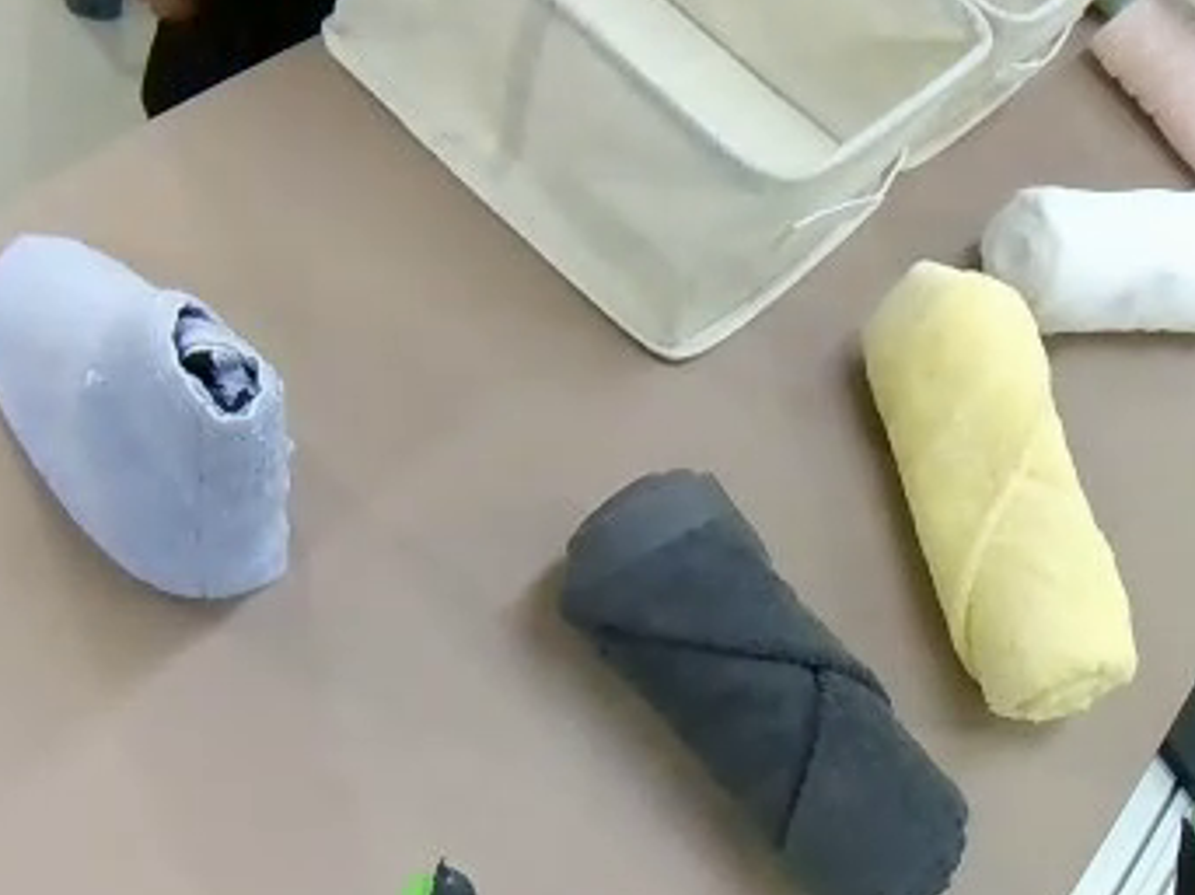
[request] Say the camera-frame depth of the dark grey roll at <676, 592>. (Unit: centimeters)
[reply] 49.8 cm
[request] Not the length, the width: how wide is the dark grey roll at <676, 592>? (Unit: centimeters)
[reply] 7.2 cm
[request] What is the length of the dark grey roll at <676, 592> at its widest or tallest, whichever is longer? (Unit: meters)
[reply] 0.210 m
